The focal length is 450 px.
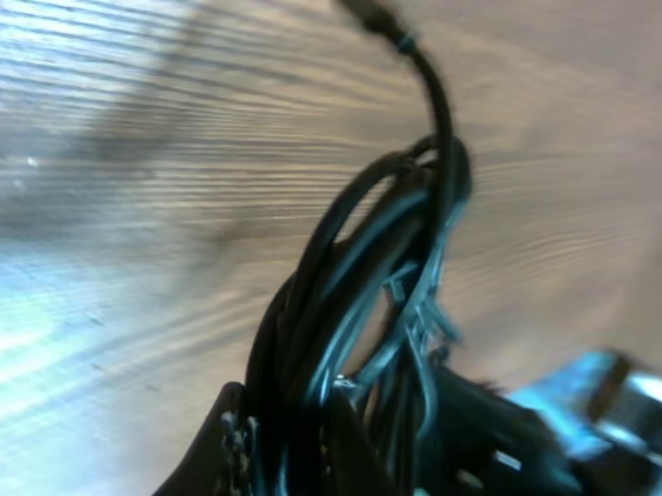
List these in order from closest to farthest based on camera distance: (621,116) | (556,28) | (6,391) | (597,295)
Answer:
1. (6,391)
2. (556,28)
3. (621,116)
4. (597,295)

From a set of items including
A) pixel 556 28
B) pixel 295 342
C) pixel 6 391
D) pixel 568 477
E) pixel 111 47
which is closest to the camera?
pixel 295 342

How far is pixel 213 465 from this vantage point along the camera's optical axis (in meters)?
0.060

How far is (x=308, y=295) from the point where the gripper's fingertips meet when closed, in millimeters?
24

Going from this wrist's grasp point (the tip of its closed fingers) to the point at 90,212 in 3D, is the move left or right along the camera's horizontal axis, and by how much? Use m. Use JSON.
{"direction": "left", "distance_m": 0.097}

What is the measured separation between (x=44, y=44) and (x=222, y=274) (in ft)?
0.455

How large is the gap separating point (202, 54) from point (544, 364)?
0.700 m

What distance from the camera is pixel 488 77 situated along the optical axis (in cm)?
32.4

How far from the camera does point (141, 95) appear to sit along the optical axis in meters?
0.182

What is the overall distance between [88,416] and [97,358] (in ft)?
0.126

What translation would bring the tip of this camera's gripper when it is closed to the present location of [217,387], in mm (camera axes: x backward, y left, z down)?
(-192, 65, 58)

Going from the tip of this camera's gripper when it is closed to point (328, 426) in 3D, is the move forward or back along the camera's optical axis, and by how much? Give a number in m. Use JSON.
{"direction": "back", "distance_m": 0.021}

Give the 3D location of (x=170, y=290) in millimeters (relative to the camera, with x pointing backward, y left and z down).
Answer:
(-233, 86, 22)

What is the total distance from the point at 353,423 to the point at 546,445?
0.650 ft

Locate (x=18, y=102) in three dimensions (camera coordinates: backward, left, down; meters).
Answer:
(-0.156, 0.116, -0.054)

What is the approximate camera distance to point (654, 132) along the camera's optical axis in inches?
22.27

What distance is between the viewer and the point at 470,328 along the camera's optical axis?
490mm

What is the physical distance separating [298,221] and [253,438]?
0.657 ft

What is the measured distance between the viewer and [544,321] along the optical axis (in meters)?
0.626

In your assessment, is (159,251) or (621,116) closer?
(159,251)

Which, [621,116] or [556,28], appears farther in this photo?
[621,116]

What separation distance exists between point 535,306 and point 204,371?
0.452 m

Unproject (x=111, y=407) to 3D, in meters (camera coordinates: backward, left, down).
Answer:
(-0.241, 0.124, 0.090)

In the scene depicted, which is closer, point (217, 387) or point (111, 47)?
point (111, 47)

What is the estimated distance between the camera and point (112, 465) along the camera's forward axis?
0.260 metres

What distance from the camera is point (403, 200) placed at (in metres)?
0.107

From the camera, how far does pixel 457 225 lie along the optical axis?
1.257ft
